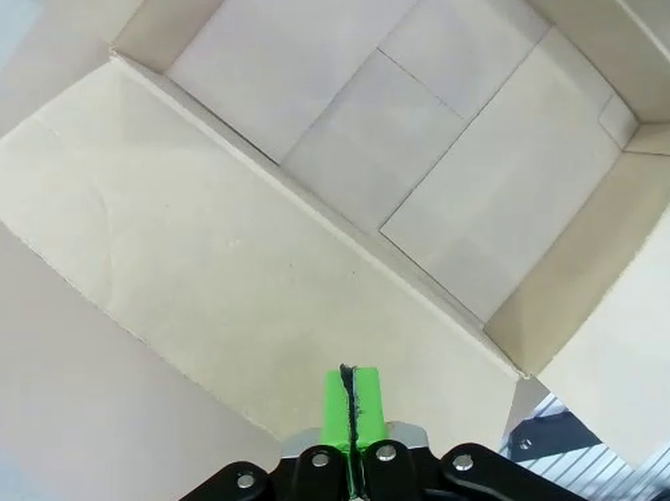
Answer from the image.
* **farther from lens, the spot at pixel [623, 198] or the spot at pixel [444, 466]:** spot at pixel [623, 198]
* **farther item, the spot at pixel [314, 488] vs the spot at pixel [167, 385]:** spot at pixel [167, 385]
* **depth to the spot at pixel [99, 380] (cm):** 41.4
